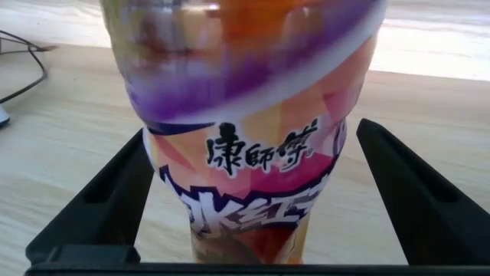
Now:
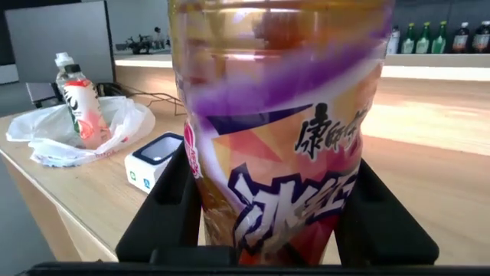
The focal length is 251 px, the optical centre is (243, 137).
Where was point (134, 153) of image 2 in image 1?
out of view
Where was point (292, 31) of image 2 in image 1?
moved
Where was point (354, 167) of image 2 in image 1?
on the gripper
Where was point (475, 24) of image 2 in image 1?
out of view
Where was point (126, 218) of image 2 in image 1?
out of view
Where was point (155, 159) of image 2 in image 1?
out of view
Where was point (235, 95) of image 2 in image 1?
moved
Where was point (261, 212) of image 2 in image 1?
moved
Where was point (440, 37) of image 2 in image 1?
out of view
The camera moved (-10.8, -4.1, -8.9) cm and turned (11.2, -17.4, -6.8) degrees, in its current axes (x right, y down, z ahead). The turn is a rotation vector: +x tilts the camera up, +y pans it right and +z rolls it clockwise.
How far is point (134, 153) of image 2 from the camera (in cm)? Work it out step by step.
Match in image 1: out of view, so can't triangulate
Depth by eye ≈ 45.2 cm
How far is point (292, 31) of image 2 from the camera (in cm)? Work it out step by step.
Match in image 1: it moved, so can't triangulate
Depth by eye ≈ 5.3 cm
